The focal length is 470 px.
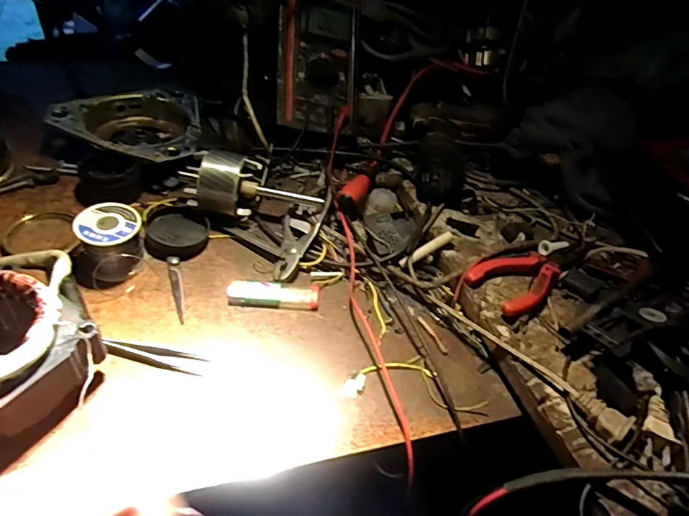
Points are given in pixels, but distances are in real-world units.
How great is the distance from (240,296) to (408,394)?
17.4 cm

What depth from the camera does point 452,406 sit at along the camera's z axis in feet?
1.291

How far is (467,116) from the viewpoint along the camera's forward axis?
0.609 meters

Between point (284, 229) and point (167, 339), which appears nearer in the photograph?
point (167, 339)

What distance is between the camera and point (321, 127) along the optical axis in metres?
0.593

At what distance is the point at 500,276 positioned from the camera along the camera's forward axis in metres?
0.464

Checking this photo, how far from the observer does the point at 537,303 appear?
43.5cm

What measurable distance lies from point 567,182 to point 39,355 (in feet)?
1.734

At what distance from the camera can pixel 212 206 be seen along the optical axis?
486mm

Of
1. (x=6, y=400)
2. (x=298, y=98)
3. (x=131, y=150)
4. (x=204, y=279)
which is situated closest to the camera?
(x=6, y=400)

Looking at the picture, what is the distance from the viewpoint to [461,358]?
17.00 inches

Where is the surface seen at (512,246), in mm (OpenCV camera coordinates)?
(174, -12, 492)

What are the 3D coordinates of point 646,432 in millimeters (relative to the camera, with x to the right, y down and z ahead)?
(224, 129, 351)

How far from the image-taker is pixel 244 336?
41.1cm

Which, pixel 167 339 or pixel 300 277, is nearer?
pixel 167 339

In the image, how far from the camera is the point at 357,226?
504mm

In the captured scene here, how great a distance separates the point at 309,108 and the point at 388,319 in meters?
0.289

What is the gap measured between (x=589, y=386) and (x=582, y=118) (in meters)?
0.334

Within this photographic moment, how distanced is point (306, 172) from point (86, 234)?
0.868ft

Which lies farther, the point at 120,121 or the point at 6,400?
the point at 120,121

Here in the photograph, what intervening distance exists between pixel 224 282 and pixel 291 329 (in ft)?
0.269

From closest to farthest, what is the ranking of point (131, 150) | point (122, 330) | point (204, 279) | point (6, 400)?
point (6, 400)
point (122, 330)
point (204, 279)
point (131, 150)

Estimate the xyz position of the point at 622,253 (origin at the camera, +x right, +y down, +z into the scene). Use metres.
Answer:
(0.299, -0.005, 0.509)
